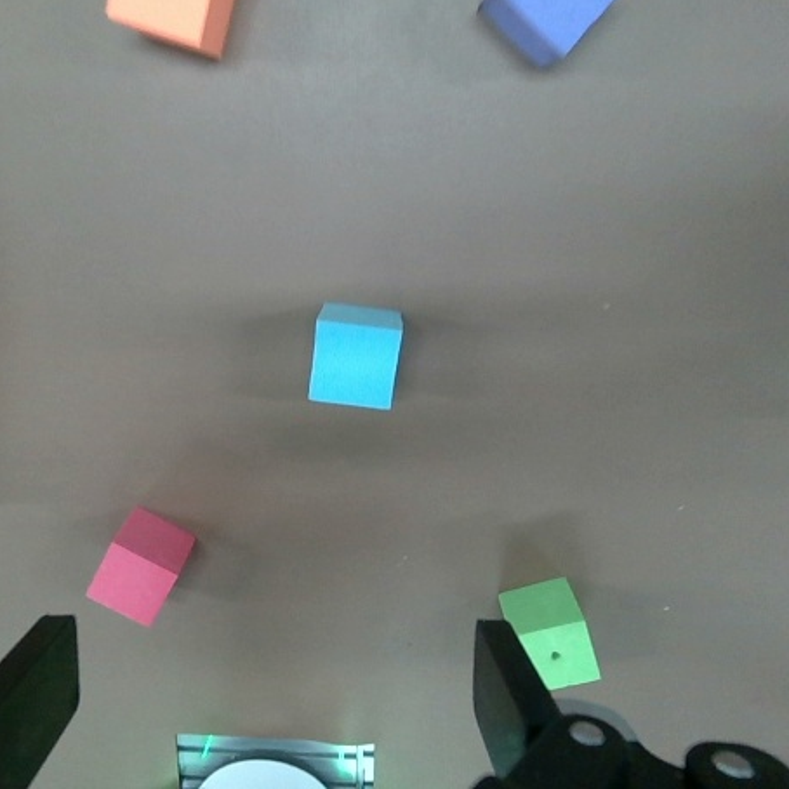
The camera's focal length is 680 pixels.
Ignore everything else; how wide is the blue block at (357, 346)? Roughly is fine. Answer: 6 centimeters
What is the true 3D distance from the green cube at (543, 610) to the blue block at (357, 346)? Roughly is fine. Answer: 28 centimeters
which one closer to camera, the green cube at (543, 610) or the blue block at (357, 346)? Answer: The blue block
